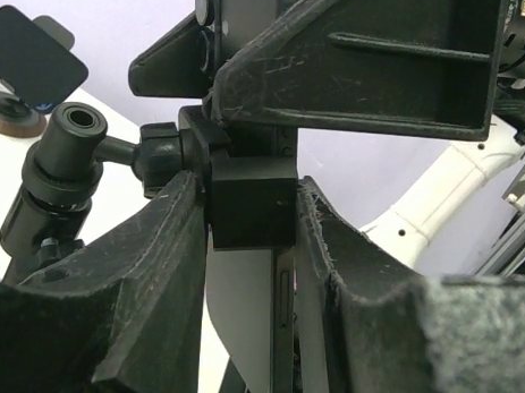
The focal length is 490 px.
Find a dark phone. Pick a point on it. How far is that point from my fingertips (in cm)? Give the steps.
Where the fingertips would meet: pixel (251, 181), depth ≈ 14.9 cm
Dark phone: pixel (11, 47), depth ≈ 56.7 cm
Ahead = object depth - fingertip depth = 56.7 - 14.9 = 41.8 cm
Right of the fingertips ≈ -29.2 cm
Down from the fingertips ≈ -10.9 cm
Distance = √(ahead² + right² + down²) = √(41.8² + (-29.2)² + (-10.9)²) = 52.1 cm
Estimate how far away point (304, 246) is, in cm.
8.9
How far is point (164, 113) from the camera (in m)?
0.816
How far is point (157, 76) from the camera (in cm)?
19.3
